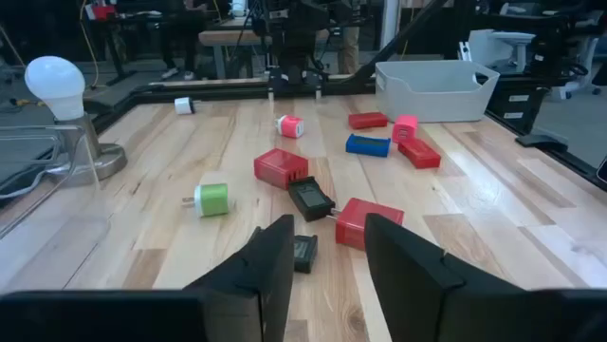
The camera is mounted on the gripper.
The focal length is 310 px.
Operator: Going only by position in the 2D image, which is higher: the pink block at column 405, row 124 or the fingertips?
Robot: The pink block at column 405, row 124 is higher in the 2D image.
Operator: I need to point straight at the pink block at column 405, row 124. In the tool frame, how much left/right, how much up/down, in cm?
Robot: It's 14.4cm right and 3.6cm down in the gripper's frame.
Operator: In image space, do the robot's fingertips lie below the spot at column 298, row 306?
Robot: No.
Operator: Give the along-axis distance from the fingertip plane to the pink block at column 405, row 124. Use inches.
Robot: About 15.0in, forward only.
